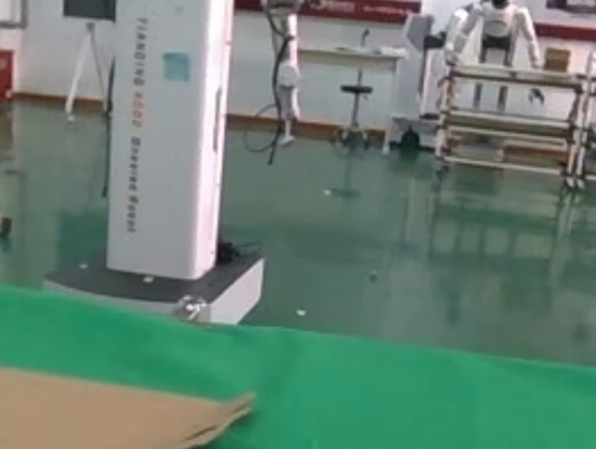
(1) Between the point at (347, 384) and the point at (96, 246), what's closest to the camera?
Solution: The point at (347, 384)
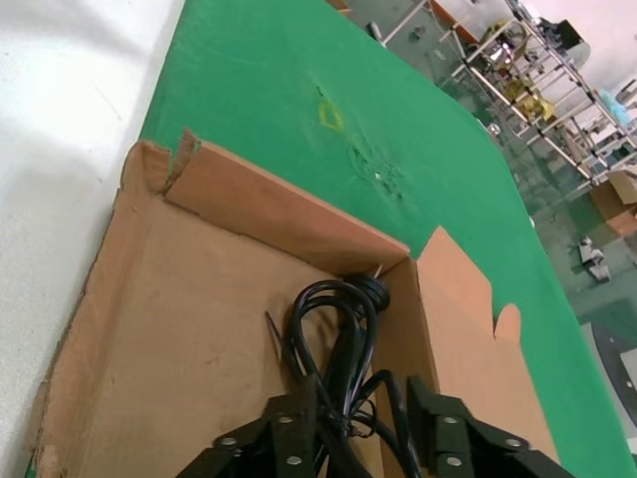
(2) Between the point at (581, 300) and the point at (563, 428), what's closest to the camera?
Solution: The point at (563, 428)
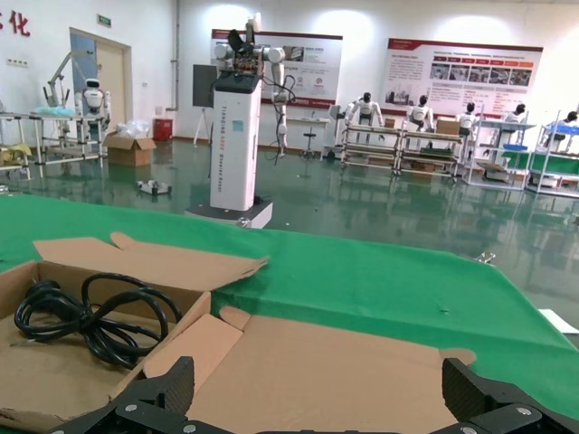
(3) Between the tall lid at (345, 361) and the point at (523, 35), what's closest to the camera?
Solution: The tall lid at (345, 361)
